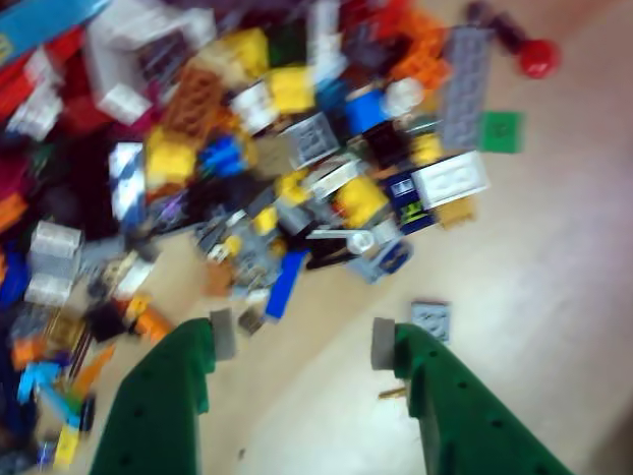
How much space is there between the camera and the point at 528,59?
0.184 m

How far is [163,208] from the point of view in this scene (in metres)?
0.182

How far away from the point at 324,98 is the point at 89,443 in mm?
219

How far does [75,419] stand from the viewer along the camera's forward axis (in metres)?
0.178

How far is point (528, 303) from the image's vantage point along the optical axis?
0.184 meters

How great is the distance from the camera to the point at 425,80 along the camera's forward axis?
0.179 m

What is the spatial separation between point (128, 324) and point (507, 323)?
0.638ft

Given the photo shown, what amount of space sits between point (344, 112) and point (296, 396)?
0.152 metres

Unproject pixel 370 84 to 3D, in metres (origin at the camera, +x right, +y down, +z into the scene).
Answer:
(0.027, -0.077, 0.180)

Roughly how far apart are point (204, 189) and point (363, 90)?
0.096 m

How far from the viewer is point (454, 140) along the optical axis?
18.7 cm

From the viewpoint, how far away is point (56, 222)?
0.173m

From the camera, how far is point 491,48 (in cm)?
18.9

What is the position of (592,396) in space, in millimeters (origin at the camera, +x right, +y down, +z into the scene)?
(142, 82, 181)

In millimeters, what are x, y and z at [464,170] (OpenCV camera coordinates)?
(77, -35, 185)

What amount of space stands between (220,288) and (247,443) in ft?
0.287

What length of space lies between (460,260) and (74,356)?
206 mm

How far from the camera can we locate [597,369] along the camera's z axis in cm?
18.1
